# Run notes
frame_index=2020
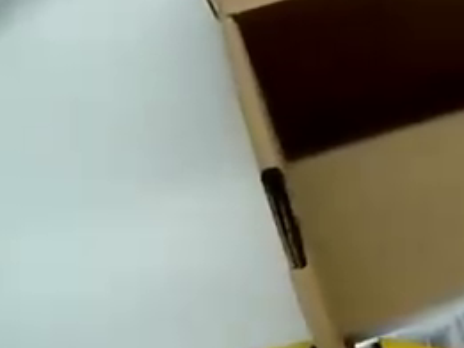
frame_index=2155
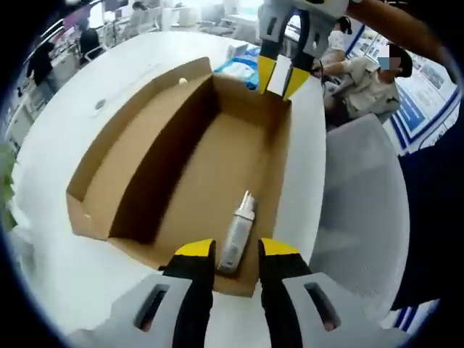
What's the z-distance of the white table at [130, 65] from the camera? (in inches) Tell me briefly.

Estimated at 13.7 inches.

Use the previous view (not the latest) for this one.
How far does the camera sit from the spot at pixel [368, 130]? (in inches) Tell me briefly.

Approximately 7.3 inches.

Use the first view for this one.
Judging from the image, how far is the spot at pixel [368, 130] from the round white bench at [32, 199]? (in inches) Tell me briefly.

About 8.6 inches apart.

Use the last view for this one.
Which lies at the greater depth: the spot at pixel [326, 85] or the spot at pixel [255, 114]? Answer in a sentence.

That's the spot at pixel [326, 85].

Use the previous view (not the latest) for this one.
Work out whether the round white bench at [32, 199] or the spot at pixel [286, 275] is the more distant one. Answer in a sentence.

The round white bench at [32, 199] is the more distant one.

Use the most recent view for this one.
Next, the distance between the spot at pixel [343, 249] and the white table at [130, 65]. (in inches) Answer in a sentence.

They're about 31.7 inches apart.

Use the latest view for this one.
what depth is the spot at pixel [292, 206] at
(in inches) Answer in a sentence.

That's 9.9 inches.

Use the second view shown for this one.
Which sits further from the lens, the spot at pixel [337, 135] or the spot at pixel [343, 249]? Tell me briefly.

The spot at pixel [337, 135], by depth.

